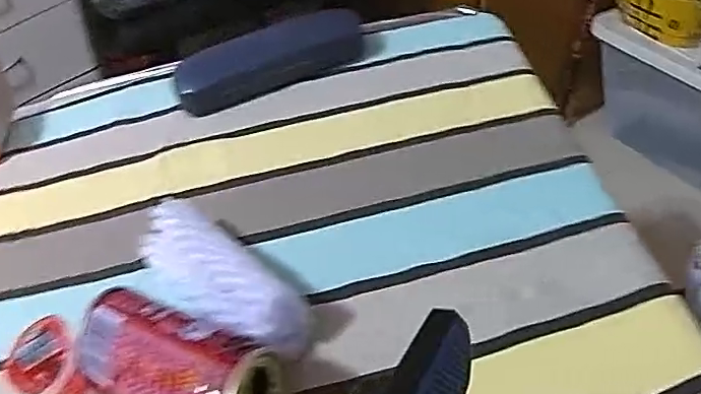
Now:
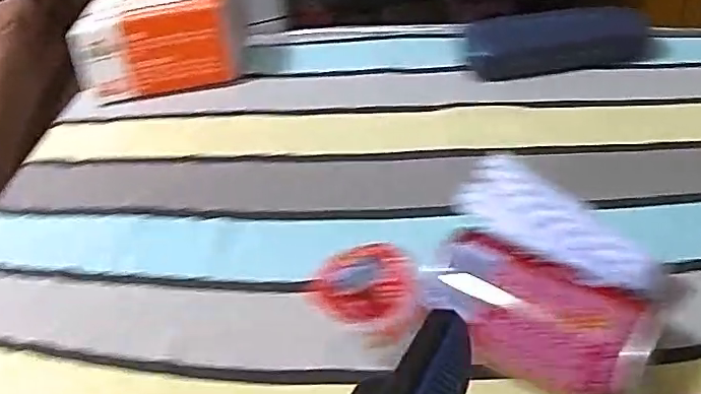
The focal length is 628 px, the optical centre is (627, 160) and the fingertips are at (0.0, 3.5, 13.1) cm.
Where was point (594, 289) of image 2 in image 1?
[194, 343]
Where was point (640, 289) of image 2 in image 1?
[253, 333]
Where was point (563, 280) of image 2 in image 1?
[171, 335]
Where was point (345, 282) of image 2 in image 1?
[26, 358]
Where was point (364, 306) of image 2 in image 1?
[43, 378]
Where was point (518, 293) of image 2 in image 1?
[130, 354]
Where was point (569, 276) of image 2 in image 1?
[180, 330]
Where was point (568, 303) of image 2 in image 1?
[166, 360]
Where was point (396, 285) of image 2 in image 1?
[62, 355]
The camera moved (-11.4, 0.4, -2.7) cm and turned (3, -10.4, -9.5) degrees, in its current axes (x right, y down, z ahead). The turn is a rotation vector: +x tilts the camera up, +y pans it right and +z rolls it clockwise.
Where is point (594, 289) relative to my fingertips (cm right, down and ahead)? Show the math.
Match in image 1: (194, 343)
Lens distortion: too large to triangulate
Depth by eye ~ 22.1 cm
Right of the camera = (x - centre x) * depth / focal length = (594 - 627) * 22.1 / 628 = -1.2 cm
Down from the camera = (y - centre y) * depth / focal length = (289 - 160) * 22.1 / 628 = 4.5 cm
Offset = (right, down, depth) - fingertips = (-1.2, 4.5, 22.1) - (0.0, 3.5, 13.1) = (-1.2, 1.0, 9.0) cm
Is that point where the fingertips would close? no
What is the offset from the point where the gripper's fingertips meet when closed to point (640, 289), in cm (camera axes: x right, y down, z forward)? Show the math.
Match in image 1: (253, 333)
Lens distortion: too large to triangulate
Depth by eye ~ 26.0 cm
Right of the camera ~ 0.6 cm
Down from the camera ~ 5.5 cm
Offset = (right, down, depth) - fingertips = (0.6, 5.5, 26.0) - (0.0, 3.5, 13.1) = (0.6, 2.0, 12.9) cm
Is that point where the fingertips would close? no
